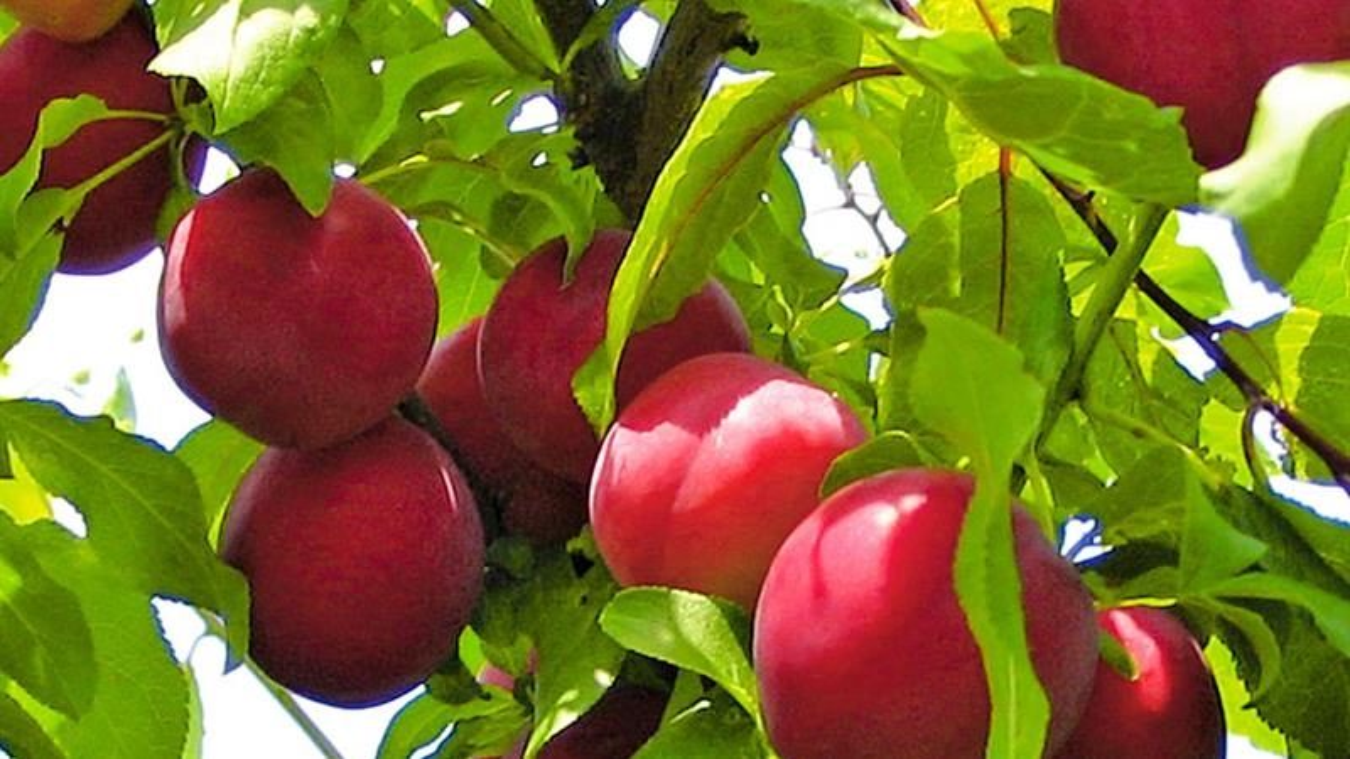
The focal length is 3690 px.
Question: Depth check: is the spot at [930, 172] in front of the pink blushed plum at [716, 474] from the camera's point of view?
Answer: no

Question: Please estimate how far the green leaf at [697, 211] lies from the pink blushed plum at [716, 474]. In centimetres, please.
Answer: Roughly 5.3 centimetres in a straight line.

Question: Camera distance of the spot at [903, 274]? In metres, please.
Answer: Close to 0.718 metres.

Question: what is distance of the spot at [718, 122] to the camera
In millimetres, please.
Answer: Around 646 millimetres.

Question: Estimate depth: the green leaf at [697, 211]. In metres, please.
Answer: Roughly 0.664 metres.

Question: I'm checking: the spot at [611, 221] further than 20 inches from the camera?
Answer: yes

